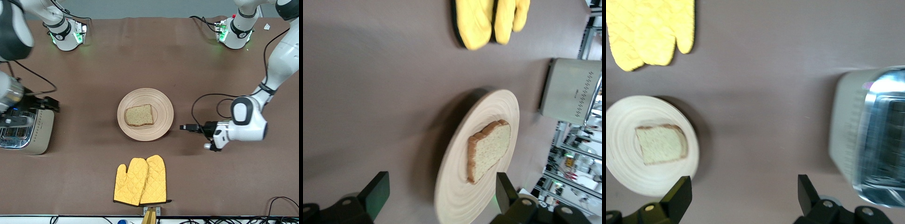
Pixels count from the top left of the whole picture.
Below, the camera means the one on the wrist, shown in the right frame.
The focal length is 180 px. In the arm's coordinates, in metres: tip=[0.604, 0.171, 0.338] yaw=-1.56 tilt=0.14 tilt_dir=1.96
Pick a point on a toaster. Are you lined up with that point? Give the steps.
Toaster: pixel (872, 140)
Spot straight below the gripper: (767, 114)
Offset right in the picture ≈ 0.188 m
Offset up in the picture ≈ -0.012 m
Picture right, in the arm's axes = (cos(yaw), sin(yaw)) = (cos(-1.56), sin(-1.56)) = (0.011, -1.000)
Picture up, in the arm's axes = (-sin(yaw), cos(yaw)) = (1.000, 0.011)
Move = offset right × picture right + offset up × picture up = 0.188 × (0.011, -1.000) + (-0.012) × (1.000, 0.011) = (-0.010, -0.188) m
Target = tip + move = (0.604, 0.171) + (-0.010, -0.188) = (0.594, -0.017) m
Distance to move = √((-0.010)² + (-0.188)²) = 0.188 m
Lined up (within 0.02 m)? 0.188 ≥ 0.02, so no
